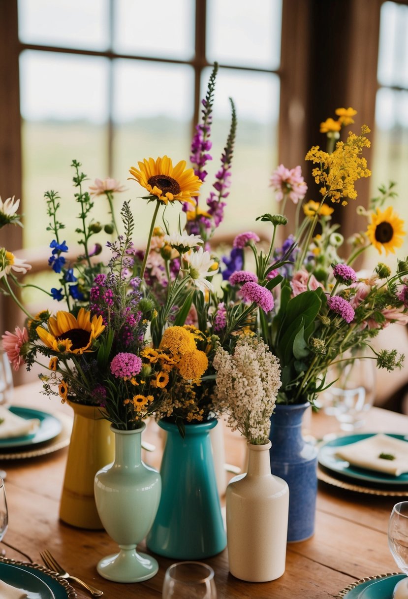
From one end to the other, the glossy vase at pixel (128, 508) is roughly 0.21 m.
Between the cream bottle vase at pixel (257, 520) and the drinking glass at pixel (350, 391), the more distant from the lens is the drinking glass.
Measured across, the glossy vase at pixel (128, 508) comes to 0.08 m.
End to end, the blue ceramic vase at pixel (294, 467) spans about 0.20 m.
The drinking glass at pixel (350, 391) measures 0.09 m across.
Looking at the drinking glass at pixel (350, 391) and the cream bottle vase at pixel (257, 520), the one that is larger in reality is the cream bottle vase.
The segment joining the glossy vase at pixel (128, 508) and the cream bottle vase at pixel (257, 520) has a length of 0.18 m.
